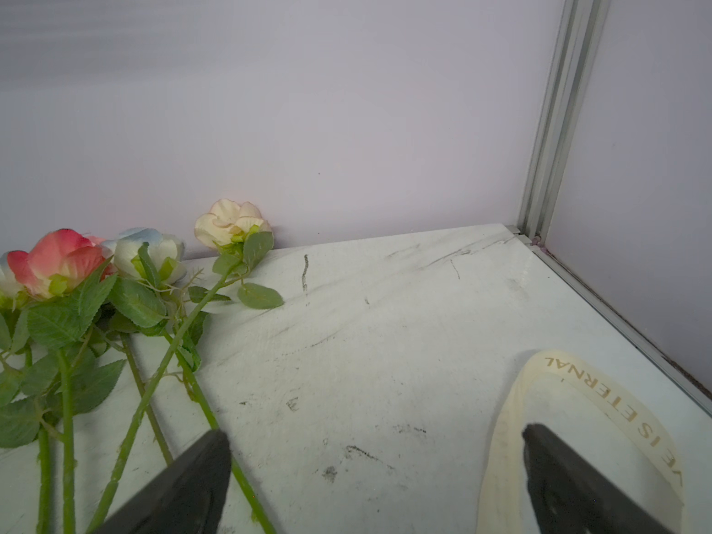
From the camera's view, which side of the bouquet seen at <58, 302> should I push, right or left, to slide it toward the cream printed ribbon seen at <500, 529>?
left
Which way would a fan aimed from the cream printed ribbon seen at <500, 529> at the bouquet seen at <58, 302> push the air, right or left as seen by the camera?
left
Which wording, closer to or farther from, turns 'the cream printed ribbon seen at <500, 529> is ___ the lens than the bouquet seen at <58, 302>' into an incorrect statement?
farther from
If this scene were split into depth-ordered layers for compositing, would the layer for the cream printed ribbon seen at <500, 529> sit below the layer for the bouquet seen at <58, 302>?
no
